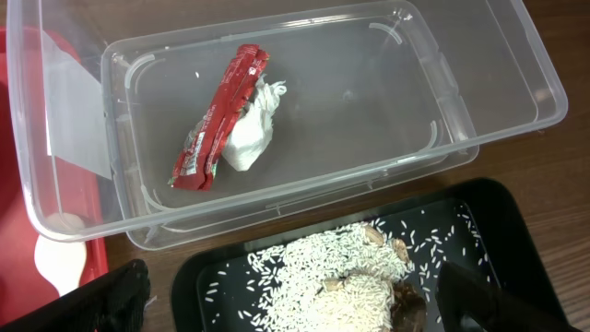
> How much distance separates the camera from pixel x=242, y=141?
22.5 cm
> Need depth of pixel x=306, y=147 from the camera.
27.0 cm
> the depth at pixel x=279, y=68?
28.8 cm
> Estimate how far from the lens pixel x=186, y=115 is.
26.3 cm
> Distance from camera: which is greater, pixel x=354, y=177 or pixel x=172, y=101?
pixel x=172, y=101
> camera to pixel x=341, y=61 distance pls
30.0 cm
